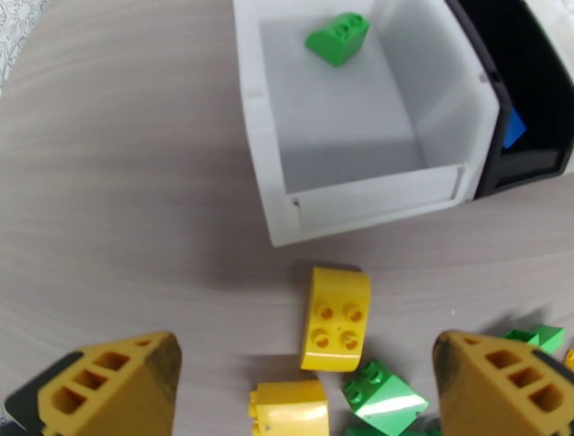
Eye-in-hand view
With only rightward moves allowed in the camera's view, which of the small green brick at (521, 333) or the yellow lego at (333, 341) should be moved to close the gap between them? the yellow lego
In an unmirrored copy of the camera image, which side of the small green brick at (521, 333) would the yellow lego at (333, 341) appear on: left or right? left
